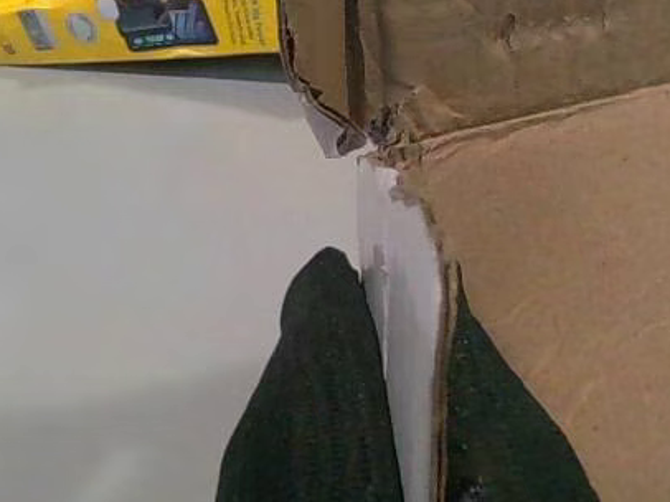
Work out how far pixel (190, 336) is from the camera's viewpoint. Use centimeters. 18.5
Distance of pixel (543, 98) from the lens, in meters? 0.122
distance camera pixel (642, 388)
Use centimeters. 12.3
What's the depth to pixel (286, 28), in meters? 0.094
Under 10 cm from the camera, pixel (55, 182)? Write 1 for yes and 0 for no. 0
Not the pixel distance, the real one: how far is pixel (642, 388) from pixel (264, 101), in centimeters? 19.8
